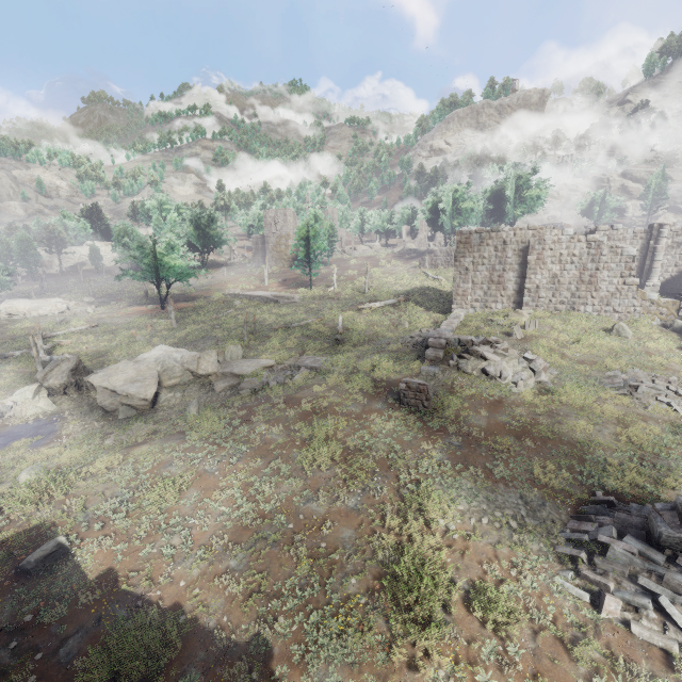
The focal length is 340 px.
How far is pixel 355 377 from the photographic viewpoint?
1627 centimetres

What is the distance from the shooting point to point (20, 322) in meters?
43.7

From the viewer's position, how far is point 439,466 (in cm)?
1143

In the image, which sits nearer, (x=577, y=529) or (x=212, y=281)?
(x=577, y=529)

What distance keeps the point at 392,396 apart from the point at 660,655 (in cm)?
1017

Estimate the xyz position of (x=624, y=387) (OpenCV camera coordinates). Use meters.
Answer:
(12.69, 2.07, 15.23)

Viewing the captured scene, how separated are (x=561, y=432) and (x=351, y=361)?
10.4 metres

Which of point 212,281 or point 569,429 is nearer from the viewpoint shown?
point 569,429

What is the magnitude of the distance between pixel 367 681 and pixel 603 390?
14.9m

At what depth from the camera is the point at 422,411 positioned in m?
14.1

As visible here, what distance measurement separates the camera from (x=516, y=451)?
39.4ft

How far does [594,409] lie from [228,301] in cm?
4309

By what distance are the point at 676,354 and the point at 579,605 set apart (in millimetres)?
17474

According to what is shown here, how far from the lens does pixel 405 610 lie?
7539 millimetres

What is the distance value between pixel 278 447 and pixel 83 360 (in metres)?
22.9

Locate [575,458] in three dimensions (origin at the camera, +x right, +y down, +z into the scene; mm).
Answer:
(8000, 4009, 11609)

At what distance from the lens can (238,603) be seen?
7734 millimetres

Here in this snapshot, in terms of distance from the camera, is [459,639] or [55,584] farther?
[55,584]

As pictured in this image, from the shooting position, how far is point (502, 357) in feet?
54.2

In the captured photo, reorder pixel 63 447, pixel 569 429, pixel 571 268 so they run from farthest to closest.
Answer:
pixel 571 268
pixel 63 447
pixel 569 429

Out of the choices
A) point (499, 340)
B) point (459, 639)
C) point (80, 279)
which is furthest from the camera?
point (80, 279)

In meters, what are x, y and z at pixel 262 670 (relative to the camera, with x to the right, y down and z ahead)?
(-1.52, 6.40, 6.62)

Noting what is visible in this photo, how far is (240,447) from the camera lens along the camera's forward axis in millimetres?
12109
